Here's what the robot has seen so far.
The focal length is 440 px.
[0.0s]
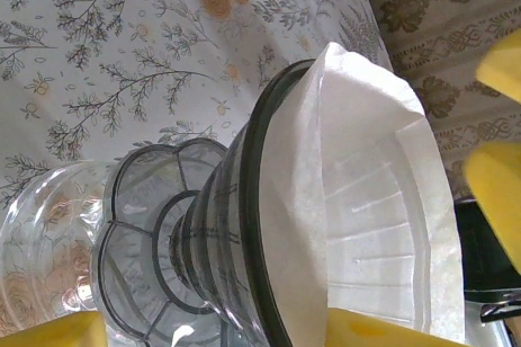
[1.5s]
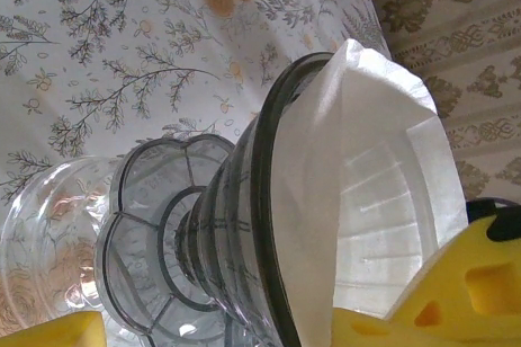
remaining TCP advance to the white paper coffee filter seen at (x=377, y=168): 8 cm
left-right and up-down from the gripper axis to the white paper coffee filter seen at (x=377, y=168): right: 6 cm, up: 0 cm
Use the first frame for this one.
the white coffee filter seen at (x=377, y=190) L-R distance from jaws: right: 6 cm
